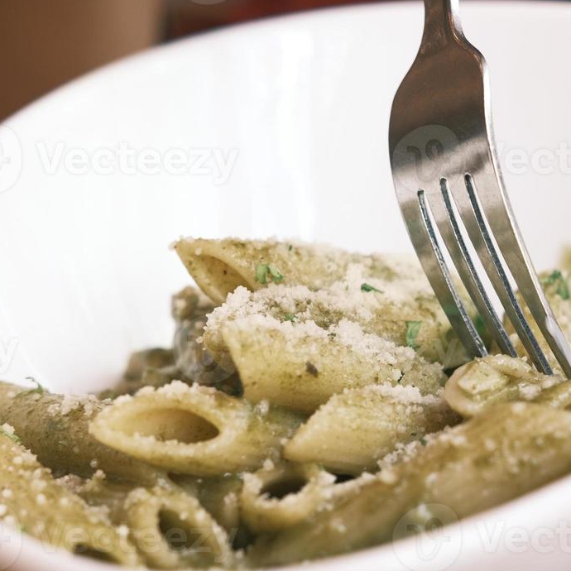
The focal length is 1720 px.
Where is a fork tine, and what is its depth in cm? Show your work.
Position in the image: (518, 262)
Edge pixels: (482, 165), (569, 376)
Size in pixels = √((569 − 482)² + (376 − 165)²) = 228 px
Physical size ≈ 4.0 cm
Distance from the camera = focal length × physical size ÷ size in pixels = 1720 × 4.0 ÷ 228 = 30.2 cm
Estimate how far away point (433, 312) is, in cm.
29.8
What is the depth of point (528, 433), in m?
0.239
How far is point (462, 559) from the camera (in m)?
0.208
